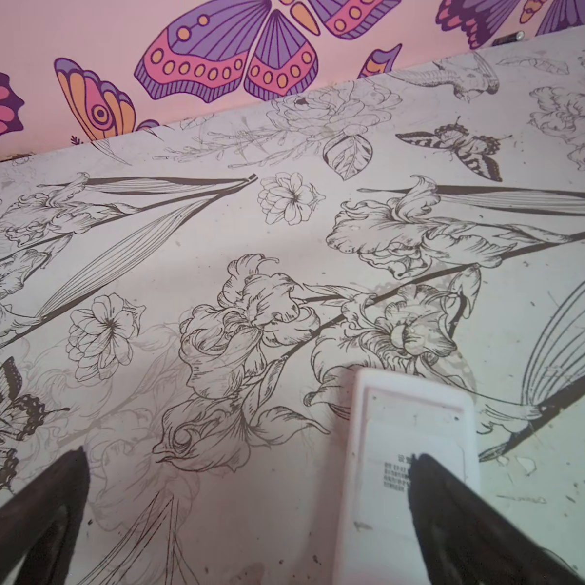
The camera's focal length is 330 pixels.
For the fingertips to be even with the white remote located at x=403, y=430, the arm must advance 0.05 metres.
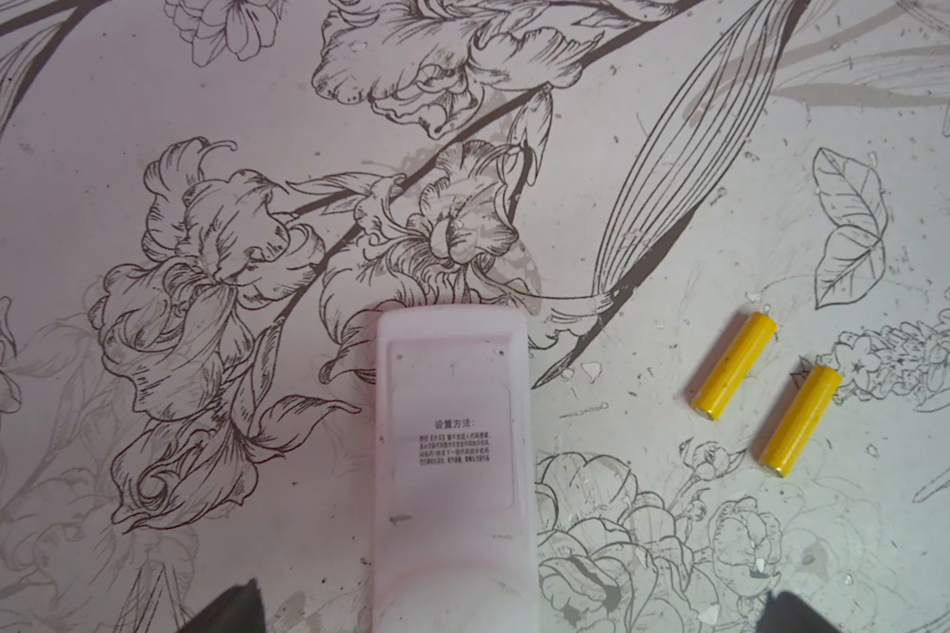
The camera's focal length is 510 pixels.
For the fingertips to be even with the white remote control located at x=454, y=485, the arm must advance 0.07 metres.
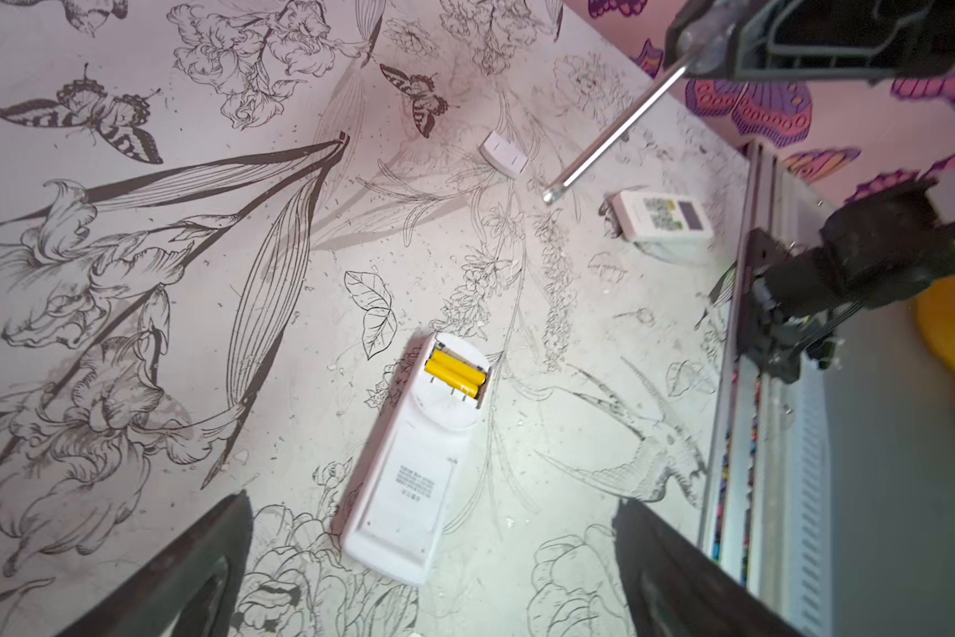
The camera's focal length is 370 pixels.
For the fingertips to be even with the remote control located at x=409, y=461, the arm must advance 0.11 metres.
